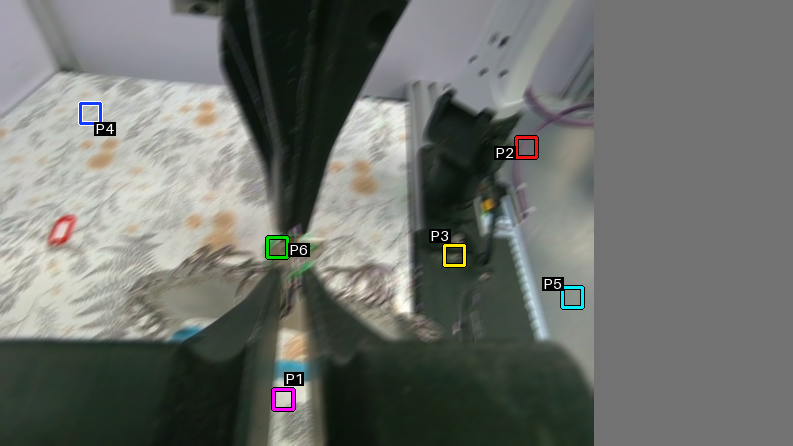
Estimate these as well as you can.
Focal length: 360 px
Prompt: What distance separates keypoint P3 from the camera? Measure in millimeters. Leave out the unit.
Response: 436

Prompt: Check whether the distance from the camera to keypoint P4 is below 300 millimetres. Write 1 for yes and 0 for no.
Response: 0

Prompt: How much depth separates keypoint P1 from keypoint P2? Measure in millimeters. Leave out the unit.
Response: 233

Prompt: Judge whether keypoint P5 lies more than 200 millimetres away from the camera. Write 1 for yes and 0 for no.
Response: 1

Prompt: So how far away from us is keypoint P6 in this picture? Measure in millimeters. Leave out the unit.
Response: 146

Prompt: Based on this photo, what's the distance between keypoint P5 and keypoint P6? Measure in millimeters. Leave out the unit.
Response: 409

